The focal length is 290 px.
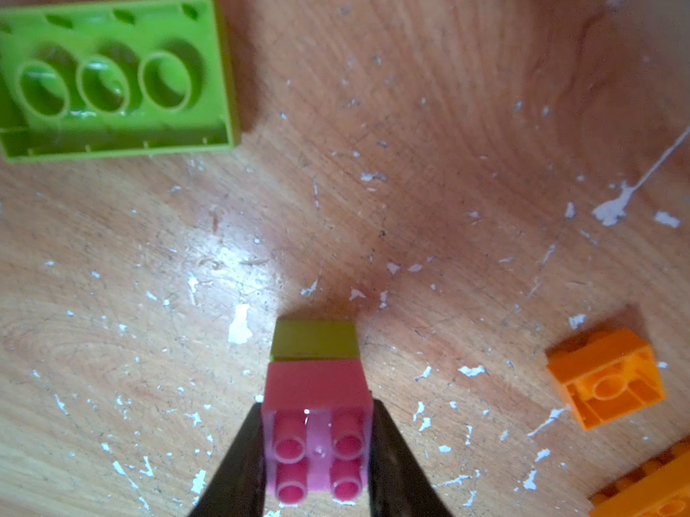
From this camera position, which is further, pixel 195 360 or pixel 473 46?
pixel 195 360

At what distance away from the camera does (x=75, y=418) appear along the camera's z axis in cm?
13.1

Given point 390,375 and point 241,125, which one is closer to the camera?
point 241,125

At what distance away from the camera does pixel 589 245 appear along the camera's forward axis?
11.5cm

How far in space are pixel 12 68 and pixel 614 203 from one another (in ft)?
0.621

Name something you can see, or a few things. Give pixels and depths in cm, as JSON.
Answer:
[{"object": "orange brick", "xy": [606, 379], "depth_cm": 12.8}, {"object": "smooth small lime brick", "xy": [314, 338], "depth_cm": 10.8}, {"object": "long lime brick", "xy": [100, 84], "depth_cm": 7.2}, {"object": "glossy pink brick", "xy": [315, 384], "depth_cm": 8.8}]

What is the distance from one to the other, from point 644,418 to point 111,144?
0.249m

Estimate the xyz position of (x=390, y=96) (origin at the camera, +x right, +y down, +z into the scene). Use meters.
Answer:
(0.013, -0.046, 0.088)

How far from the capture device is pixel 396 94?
0.288ft

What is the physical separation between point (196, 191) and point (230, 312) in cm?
4.6

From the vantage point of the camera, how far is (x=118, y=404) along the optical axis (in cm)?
12.9

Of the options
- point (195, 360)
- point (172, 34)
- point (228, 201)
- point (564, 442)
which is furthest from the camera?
point (564, 442)

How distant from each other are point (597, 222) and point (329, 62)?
0.106 metres

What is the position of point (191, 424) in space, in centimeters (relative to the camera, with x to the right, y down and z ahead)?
(-7.6, 7.6, 13.8)

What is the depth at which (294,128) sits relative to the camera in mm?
89

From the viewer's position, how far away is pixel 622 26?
8.7cm

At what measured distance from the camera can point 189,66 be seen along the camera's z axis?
7.1cm

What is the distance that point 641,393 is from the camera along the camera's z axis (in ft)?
0.423
